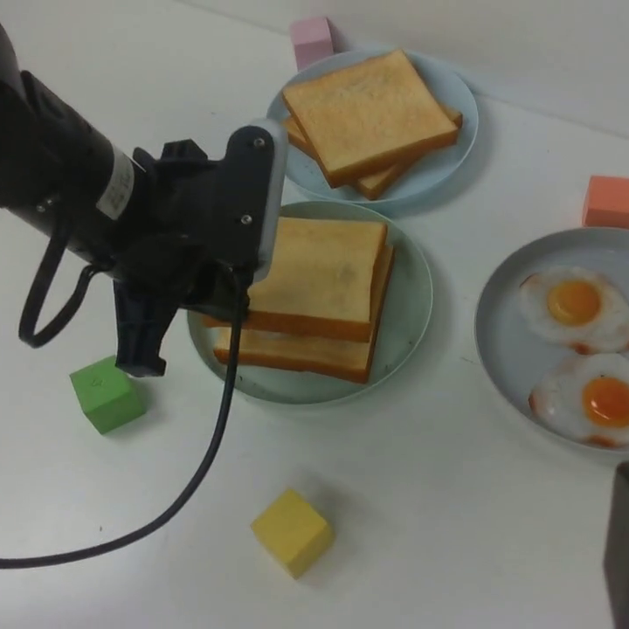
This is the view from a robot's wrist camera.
If pixel rows were numbered from the bottom of the photo upward, which of the toast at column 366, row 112 or the yellow block at column 292, row 531 would sit on a higher-numbered row?
=> the toast
If the ratio of the length of the yellow block at column 292, row 531 to the length of the toast were reported as greater than 1, would that be an error?
=> yes
Is it false that the toast is bigger than the yellow block at column 292, row 531 in real life?
=> no
